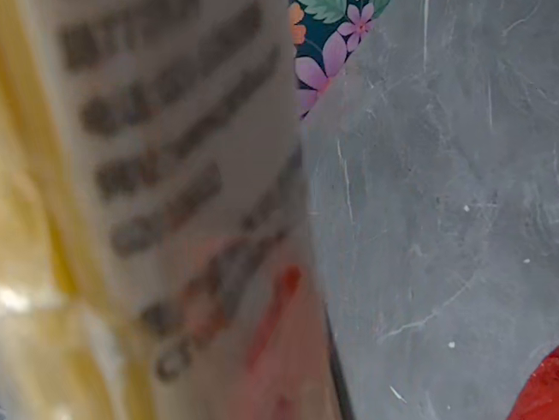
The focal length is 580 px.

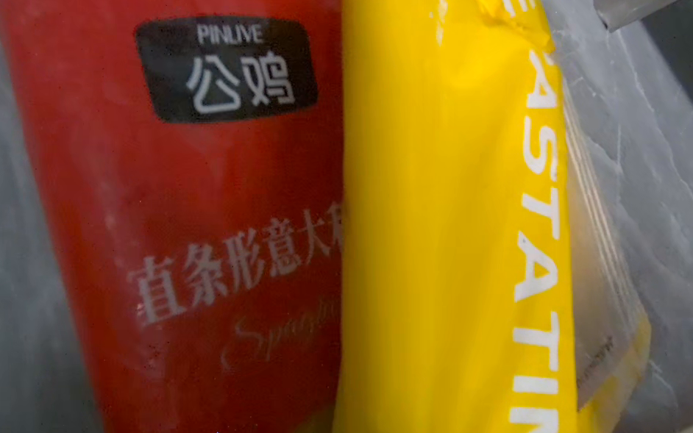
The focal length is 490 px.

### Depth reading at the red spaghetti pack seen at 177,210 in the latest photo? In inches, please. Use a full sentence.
The camera is separated from the red spaghetti pack seen at 177,210 in the latest photo by 3.7 in.

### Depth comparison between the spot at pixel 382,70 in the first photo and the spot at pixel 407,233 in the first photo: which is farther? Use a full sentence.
Ranking the spot at pixel 382,70 in the first photo and the spot at pixel 407,233 in the first photo by depth, the farther comes out as the spot at pixel 382,70 in the first photo.

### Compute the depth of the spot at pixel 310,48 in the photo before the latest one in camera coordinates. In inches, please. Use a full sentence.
From the look of it, the spot at pixel 310,48 in the photo before the latest one is 31.0 in from the camera.

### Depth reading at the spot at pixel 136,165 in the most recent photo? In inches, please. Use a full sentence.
The spot at pixel 136,165 in the most recent photo is at a depth of 3.7 in.

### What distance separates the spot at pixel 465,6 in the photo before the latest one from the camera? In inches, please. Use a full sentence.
The spot at pixel 465,6 in the photo before the latest one is at a depth of 24.4 in.

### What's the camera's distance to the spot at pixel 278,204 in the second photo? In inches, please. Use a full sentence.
Seen from the camera, the spot at pixel 278,204 in the second photo lies at a depth of 4.1 in.

